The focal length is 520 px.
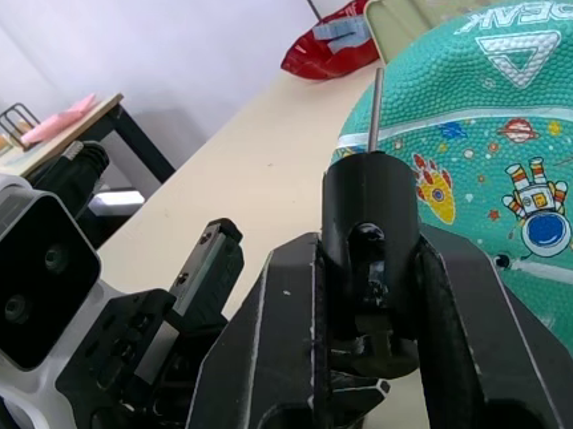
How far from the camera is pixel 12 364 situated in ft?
0.467

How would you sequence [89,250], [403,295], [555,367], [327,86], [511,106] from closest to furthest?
[555,367], [403,295], [89,250], [511,106], [327,86]

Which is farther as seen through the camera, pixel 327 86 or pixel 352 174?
pixel 327 86

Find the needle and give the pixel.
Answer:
(375, 110)

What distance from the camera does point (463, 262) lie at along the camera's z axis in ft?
0.258

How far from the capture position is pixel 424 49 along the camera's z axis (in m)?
0.229

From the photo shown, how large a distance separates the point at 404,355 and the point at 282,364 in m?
0.031

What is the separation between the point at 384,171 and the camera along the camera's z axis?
0.094 meters

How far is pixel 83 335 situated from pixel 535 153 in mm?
176

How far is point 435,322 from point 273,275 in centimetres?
2.5

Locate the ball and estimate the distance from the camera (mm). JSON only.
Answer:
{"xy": [525, 179], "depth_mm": 199}

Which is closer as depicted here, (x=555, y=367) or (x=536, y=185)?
(x=555, y=367)

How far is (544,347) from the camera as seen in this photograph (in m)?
0.064

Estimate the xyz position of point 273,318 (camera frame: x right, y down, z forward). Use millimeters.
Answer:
(-2, 14, 72)

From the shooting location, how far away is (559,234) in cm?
19.0

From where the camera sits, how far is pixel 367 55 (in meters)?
0.692

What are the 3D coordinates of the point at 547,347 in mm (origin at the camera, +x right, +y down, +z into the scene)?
(33, 17, 64)

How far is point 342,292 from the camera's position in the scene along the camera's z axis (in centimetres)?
8.5
